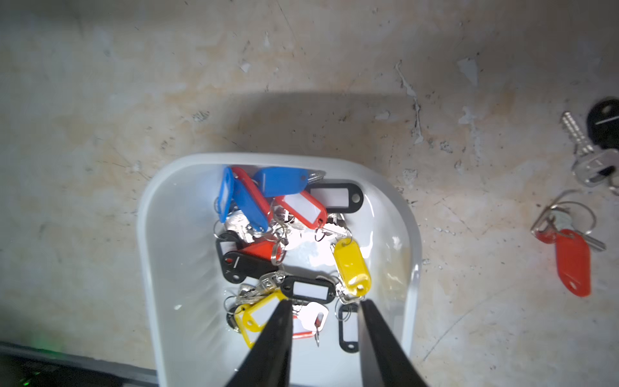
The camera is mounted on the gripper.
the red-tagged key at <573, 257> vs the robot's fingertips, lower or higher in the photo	Higher
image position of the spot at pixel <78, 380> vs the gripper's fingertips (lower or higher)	Lower
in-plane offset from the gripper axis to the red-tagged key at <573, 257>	Right 18.7 centimeters, down 2.5 centimeters
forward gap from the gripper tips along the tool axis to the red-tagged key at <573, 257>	6.0 centimeters
